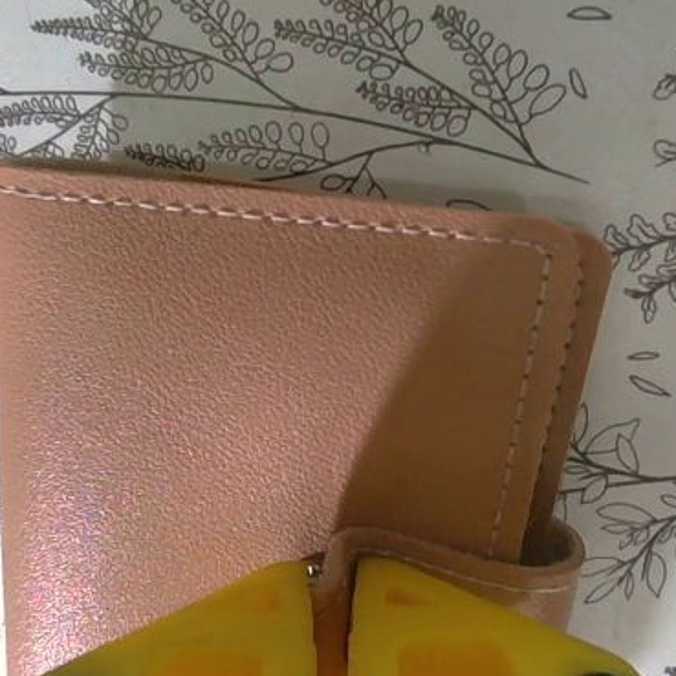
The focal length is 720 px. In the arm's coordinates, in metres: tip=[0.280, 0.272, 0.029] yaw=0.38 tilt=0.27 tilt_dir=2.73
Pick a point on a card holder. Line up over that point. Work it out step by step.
Card holder: pixel (250, 378)
Where the gripper would land: (352, 526)
Error right in the image ≈ -0.010 m
Error up in the image ≈ 0.030 m
Image right, in the arm's axes = (cos(yaw), sin(yaw)) = (cos(0.38), sin(0.38)) = (0.929, 0.371)
Image up, in the arm's axes = (-sin(yaw), cos(yaw)) = (-0.371, 0.929)
Move = error right * image right + error up * image up = -0.010 * (0.929, 0.371) + 0.030 * (-0.371, 0.929) = (-0.020, 0.024) m
New position = tip + move = (0.280, 0.272) + (-0.020, 0.024) = (0.260, 0.296) m
Distance to move = sqrt((-0.020)^2 + 0.024^2) = 0.031 m
Lined up to begin with (within 0.02 m)? 0.031 >= 0.02, so no
